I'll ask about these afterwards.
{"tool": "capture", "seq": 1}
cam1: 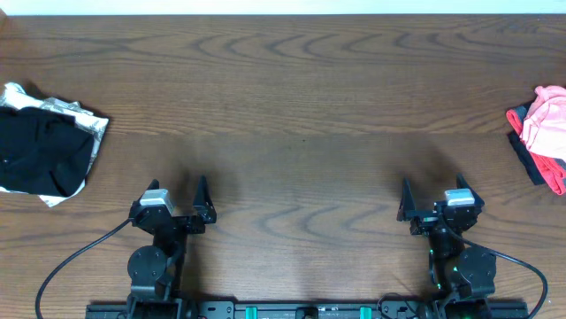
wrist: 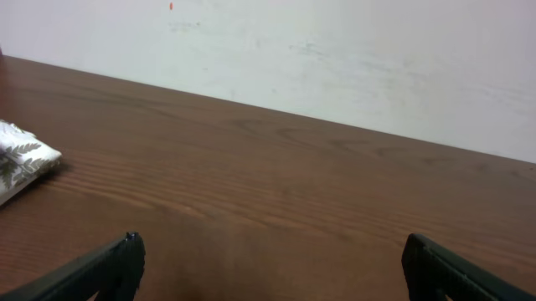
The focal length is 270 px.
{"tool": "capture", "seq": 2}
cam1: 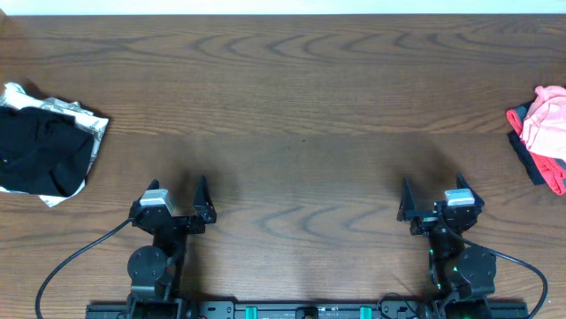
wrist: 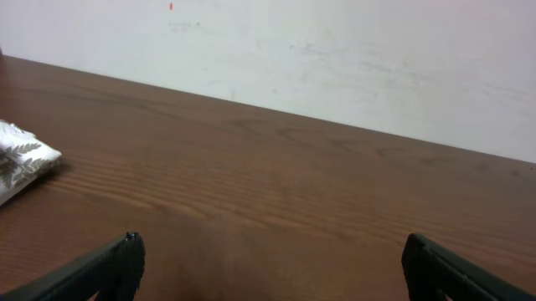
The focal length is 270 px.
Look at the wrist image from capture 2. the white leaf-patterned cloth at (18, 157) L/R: left
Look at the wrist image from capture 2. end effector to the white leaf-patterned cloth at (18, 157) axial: 16.6cm
